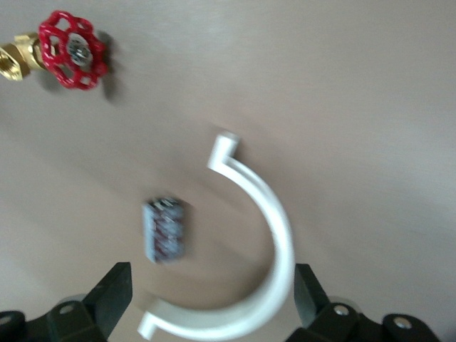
[request] Exchanging the white clip located at [283, 239] with the valve located at [57, 54], does the white clip located at [283, 239] travel toward the image's right or left side?
[reply] Left.
[request] Poking the valve located at [57, 54] so it moves away from the image's vertical centre line: left or right side?
[reply] Right.
